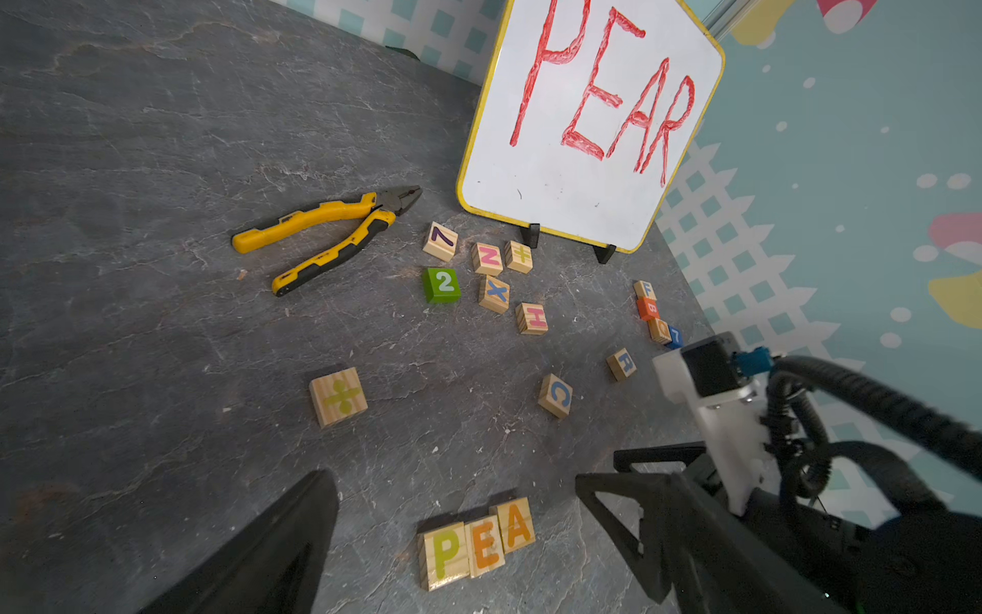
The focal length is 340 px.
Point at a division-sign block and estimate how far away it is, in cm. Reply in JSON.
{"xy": [338, 395], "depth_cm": 23.5}
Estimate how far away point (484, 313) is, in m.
0.36
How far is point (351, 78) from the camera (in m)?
0.40
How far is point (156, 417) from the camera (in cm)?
19.2
